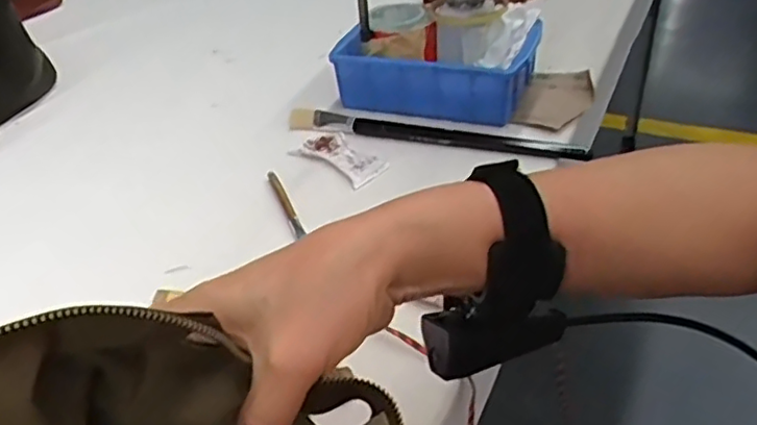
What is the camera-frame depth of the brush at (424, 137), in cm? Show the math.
Opposite edges: (288, 118), (589, 150)
Physical size parallel to the image plane: about 29.3 cm
Size in the image = sqrt((589 - 288)^2 + (150 - 118)^2) = 303 px
Focal length: about 670 px
Distance from the camera = focal length * physical size / size in the image = 670 * 29.3 / 303 = 64.8 cm
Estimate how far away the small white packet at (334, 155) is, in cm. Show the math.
Opposite edges: (289, 152), (388, 165)
Physical size parallel to the image plane: about 9.6 cm
Size in the image = sqrt((388 - 289)^2 + (165 - 152)^2) = 100 px
Distance from the camera = focal length * physical size / size in the image = 670 * 9.6 / 100 = 64.3 cm
